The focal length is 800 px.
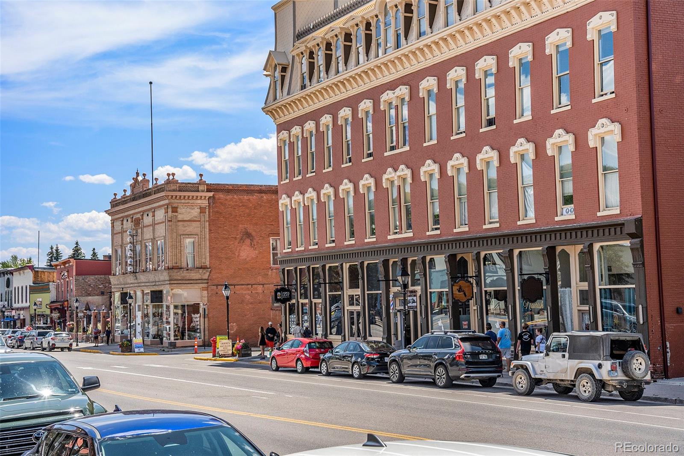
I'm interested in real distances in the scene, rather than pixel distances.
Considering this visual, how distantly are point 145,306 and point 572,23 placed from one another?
153 feet

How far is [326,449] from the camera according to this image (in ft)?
13.5

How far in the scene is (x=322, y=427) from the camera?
52.3 ft

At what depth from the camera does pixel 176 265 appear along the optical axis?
202ft

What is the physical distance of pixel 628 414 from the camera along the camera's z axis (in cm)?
1777

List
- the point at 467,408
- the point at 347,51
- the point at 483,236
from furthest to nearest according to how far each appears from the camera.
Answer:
the point at 347,51 > the point at 483,236 > the point at 467,408

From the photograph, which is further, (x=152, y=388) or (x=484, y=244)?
(x=484, y=244)

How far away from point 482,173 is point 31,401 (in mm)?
23585

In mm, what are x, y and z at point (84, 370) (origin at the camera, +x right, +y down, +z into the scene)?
(-11754, 6476, 36594)

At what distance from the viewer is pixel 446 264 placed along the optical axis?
34.3 metres

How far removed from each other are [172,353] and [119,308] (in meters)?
19.0

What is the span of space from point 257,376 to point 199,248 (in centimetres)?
3076

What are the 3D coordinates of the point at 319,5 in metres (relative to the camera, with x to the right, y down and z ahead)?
(-1.34, -13.00, 47.00)

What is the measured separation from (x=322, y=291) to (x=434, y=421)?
2767 centimetres

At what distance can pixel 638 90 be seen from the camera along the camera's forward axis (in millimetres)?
25953

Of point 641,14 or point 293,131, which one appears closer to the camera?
point 641,14

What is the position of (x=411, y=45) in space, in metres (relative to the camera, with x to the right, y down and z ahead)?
(3.12, -8.17, 36.06)

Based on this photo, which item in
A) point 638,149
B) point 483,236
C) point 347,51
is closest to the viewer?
point 638,149

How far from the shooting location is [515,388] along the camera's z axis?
23109 millimetres

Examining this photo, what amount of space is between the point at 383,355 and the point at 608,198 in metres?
10.0

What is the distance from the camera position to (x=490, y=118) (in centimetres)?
3247

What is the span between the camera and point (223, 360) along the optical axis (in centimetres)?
4466
